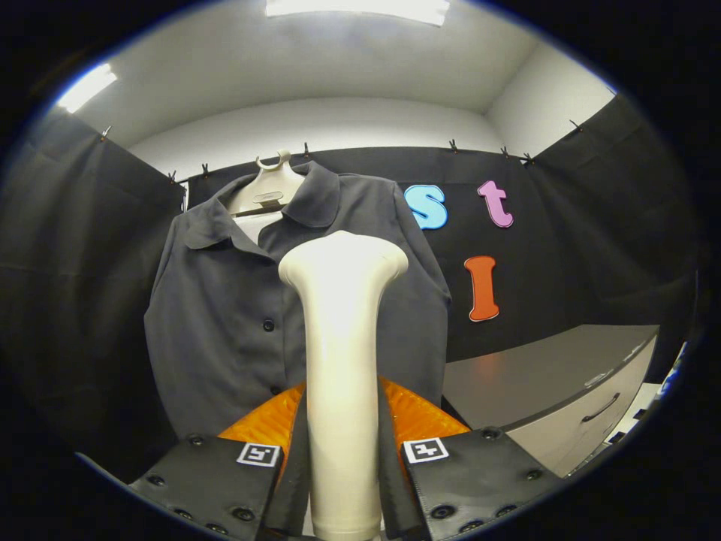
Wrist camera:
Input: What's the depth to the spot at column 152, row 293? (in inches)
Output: 11.1 in
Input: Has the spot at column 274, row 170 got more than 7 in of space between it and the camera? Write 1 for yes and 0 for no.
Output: 1
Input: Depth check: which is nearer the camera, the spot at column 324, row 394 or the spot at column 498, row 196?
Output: The spot at column 324, row 394
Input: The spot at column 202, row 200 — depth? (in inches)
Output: 42.0 in
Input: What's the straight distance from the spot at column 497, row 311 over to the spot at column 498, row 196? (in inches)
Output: 26.5 in
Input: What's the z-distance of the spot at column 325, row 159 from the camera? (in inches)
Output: 44.2 in
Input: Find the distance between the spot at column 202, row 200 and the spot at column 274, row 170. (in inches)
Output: 39.2 in
